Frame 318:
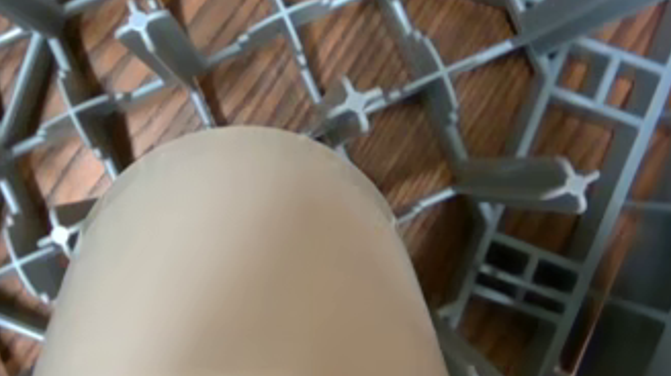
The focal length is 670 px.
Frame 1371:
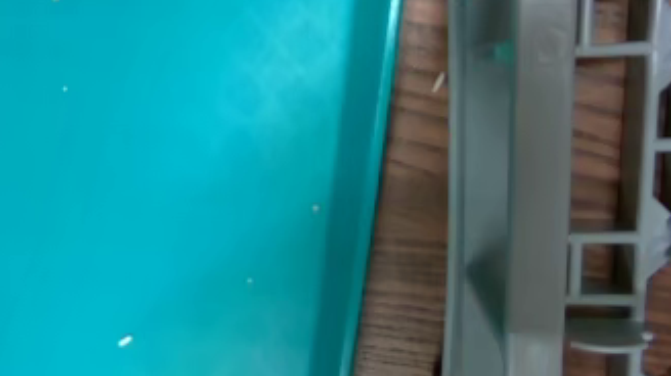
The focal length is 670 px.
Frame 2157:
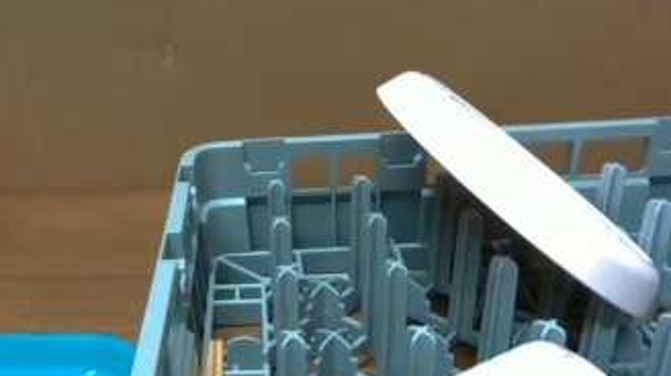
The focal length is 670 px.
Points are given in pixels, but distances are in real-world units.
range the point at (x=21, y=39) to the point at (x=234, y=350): 38 centimeters
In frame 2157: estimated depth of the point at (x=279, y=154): 47 centimeters
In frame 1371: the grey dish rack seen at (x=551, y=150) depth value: 11 centimeters
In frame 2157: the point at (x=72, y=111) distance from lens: 60 centimeters
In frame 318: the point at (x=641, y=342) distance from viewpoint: 21 centimeters
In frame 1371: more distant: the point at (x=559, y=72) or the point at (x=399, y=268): The point at (x=399, y=268)
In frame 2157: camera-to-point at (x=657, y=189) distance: 48 centimeters
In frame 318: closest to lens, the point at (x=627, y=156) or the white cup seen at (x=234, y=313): The white cup seen at (x=234, y=313)
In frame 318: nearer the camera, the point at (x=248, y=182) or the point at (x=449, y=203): The point at (x=248, y=182)
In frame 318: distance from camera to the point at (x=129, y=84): 23 centimeters
